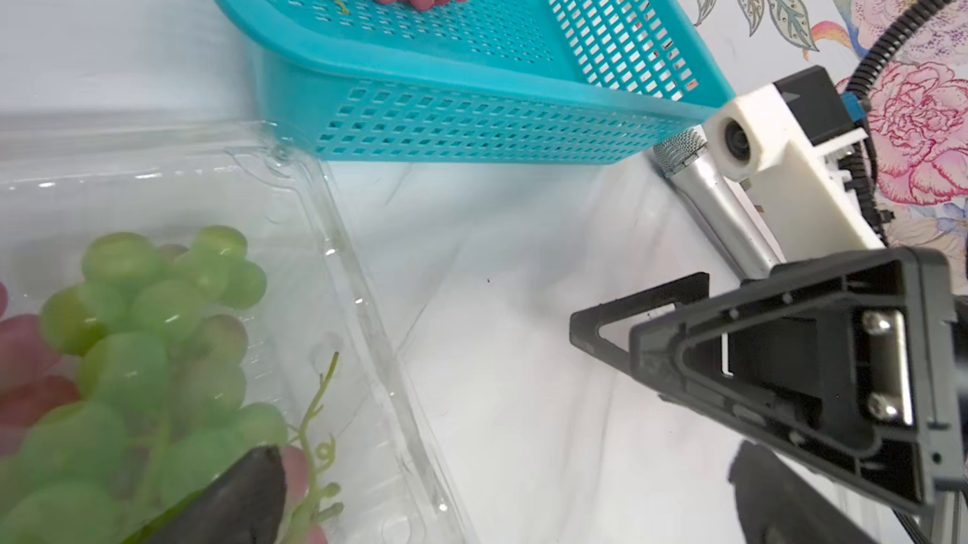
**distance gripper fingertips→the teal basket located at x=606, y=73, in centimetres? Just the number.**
37.5

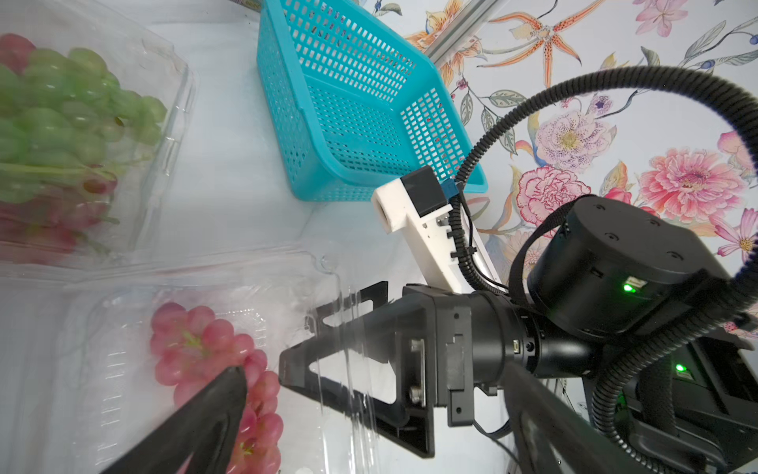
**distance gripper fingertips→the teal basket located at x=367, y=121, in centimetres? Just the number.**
43.1

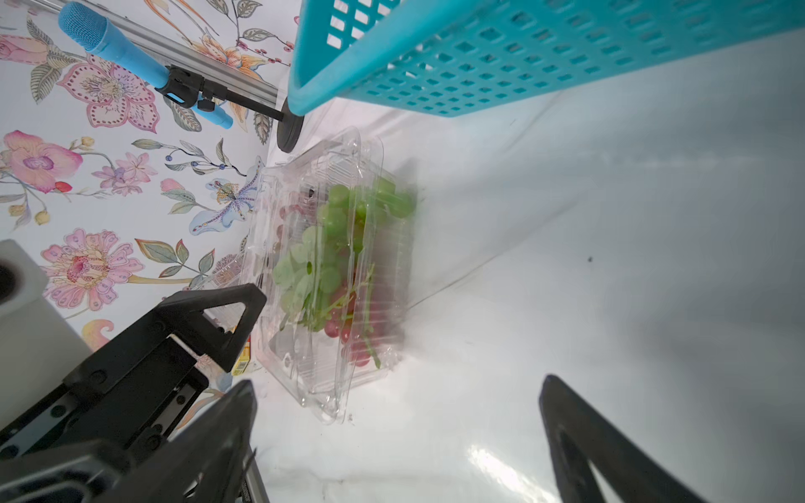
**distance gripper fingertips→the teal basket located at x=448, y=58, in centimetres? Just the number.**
12.5

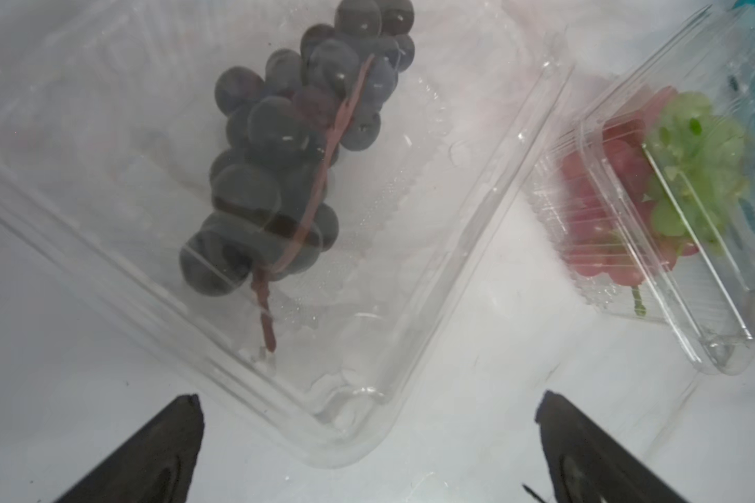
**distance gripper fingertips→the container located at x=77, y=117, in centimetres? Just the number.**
14.7

